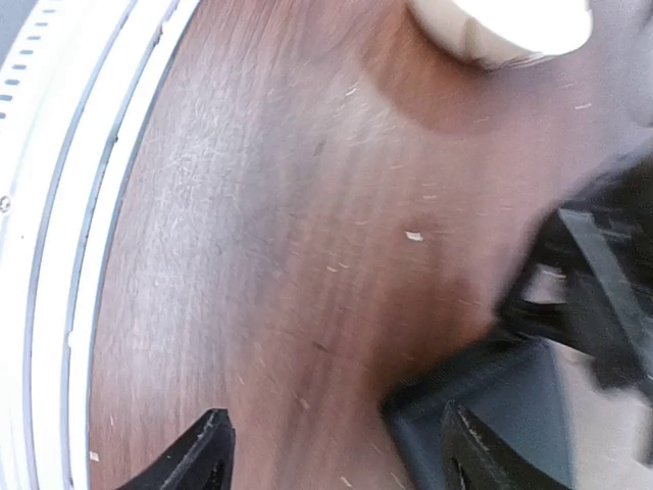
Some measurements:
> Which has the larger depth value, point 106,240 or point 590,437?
Point 590,437
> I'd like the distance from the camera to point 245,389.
About 16.2 centimetres
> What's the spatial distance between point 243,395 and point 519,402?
About 15.5 centimetres
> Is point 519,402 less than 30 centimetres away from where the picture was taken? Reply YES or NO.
YES
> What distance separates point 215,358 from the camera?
About 16.0 centimetres
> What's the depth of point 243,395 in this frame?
About 16.1 centimetres
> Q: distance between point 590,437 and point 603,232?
About 26.1 centimetres
